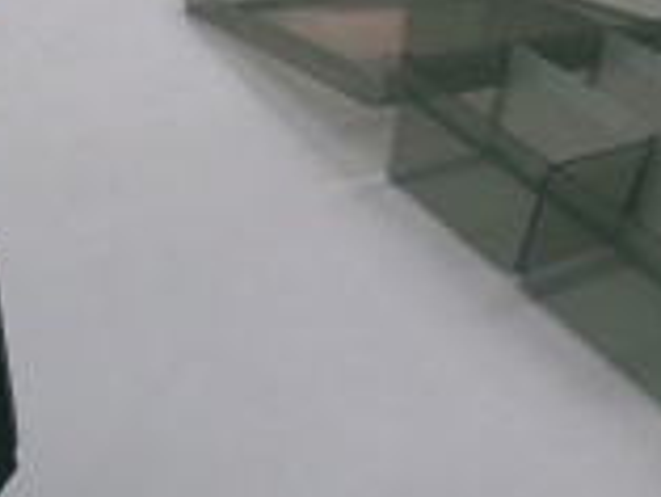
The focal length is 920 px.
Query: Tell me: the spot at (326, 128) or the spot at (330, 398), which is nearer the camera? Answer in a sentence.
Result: That's the spot at (330, 398).
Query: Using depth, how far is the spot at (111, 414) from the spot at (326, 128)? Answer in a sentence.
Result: The distance is about 152 millimeters.
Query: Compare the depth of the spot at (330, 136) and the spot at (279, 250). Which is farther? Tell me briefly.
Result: The spot at (330, 136).
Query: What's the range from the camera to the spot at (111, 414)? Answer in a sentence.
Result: I'd say 206 millimeters.
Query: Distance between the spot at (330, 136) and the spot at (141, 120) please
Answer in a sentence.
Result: That's roughly 65 millimeters.
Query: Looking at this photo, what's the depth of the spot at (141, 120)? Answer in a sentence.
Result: Its depth is about 313 millimeters.
